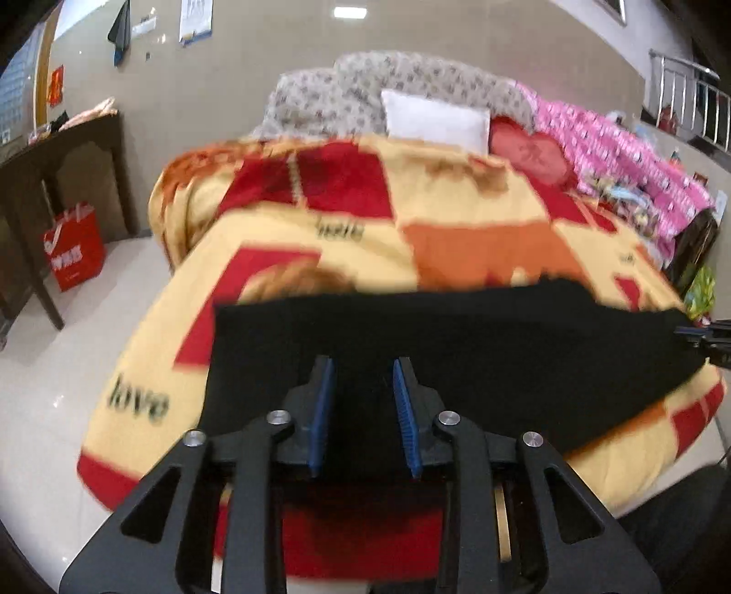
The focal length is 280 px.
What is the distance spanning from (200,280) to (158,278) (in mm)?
1145

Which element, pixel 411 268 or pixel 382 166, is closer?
pixel 411 268

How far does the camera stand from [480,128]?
82.3 cm

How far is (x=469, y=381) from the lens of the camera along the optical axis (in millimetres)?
142

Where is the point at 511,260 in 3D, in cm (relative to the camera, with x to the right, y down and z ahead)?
(17.2, -4.4, 28.9)

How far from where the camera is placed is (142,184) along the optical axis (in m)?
1.130

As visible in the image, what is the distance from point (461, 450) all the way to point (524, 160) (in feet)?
3.579

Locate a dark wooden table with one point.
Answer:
(55,151)

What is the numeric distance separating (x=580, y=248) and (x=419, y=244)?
0.262m

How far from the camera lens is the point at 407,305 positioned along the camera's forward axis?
0.173 meters

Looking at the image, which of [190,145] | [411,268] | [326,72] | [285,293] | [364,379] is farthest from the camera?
[190,145]

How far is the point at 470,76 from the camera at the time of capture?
2.614 ft

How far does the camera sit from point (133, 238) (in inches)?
50.68

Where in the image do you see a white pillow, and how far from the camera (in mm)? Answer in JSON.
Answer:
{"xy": [434, 121], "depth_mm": 785}

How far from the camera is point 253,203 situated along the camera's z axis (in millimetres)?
336

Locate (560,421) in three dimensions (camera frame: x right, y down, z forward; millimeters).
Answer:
(113, 70, 120)

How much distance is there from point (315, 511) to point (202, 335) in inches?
5.48

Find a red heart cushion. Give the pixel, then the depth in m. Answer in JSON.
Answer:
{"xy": [530, 156], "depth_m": 0.814}

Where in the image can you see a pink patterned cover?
(617,156)

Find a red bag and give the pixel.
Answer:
[76,249]

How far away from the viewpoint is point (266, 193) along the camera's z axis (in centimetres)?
35.2

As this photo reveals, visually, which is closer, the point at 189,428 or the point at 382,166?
the point at 189,428
